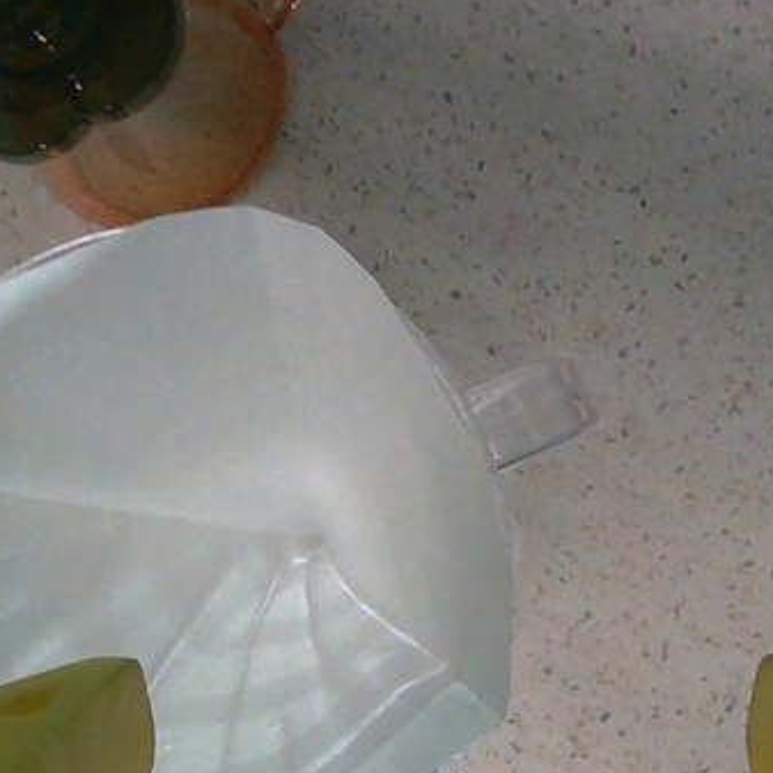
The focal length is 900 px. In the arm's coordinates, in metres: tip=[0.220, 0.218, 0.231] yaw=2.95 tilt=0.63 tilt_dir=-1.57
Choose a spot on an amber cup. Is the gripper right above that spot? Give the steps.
Amber cup: at (193, 108)
Where the gripper would land: (477, 657)
Error right in the picture ≈ -0.126 m
Error up in the picture ≈ 0.172 m
Picture right, in the arm's axes = (cos(yaw), sin(yaw)) = (cos(2.95), sin(2.95)) = (-0.982, 0.190)
Picture up, in the arm's axes = (-sin(yaw), cos(yaw)) = (-0.190, -0.982)
Move = error right × picture right + error up × picture up = -0.126 × (-0.982, 0.190) + 0.172 × (-0.190, -0.982) = (0.091, -0.193) m
Target = tip + move = (0.220, 0.218) + (0.091, -0.193) = (0.311, 0.025) m
Distance to move = √(0.091² + (-0.193)²) = 0.213 m
Lined up (within 0.02 m)? 0.213 ≥ 0.02, so no
